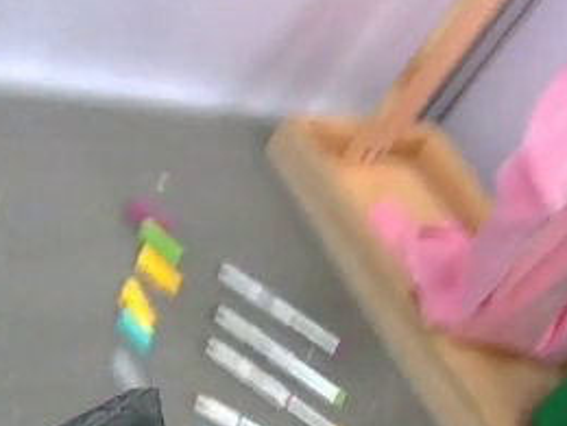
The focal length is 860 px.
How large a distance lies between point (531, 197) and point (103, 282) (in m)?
0.34

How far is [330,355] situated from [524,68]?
0.49 meters

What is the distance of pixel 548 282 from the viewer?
0.77 metres

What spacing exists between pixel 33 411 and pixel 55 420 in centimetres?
1.5

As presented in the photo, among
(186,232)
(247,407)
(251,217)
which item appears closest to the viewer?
(247,407)

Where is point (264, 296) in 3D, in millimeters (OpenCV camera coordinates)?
(-15, 74, 764)

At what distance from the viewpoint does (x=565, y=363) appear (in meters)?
0.89

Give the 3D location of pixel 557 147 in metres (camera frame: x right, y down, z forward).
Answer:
(0.177, -0.043, 0.540)

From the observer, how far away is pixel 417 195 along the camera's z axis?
3.301 feet

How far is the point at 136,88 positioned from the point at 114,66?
0.102 feet

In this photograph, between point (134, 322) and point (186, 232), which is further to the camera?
point (186, 232)

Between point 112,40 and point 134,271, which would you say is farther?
point 112,40

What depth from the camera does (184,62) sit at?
90.2cm

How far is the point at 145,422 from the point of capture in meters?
0.14

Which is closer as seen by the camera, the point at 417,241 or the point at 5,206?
the point at 5,206

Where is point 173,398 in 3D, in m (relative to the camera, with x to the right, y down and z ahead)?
(-0.080, 0.138, 0.642)

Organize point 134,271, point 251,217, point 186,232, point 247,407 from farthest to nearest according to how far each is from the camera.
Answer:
point 251,217 → point 186,232 → point 134,271 → point 247,407

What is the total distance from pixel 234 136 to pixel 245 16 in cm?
11.9

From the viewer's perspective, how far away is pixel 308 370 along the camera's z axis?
726mm

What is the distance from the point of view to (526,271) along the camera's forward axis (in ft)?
2.32

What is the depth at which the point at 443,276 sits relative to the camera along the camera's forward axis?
87.7 cm

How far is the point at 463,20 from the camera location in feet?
2.82

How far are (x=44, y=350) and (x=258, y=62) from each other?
1.429ft
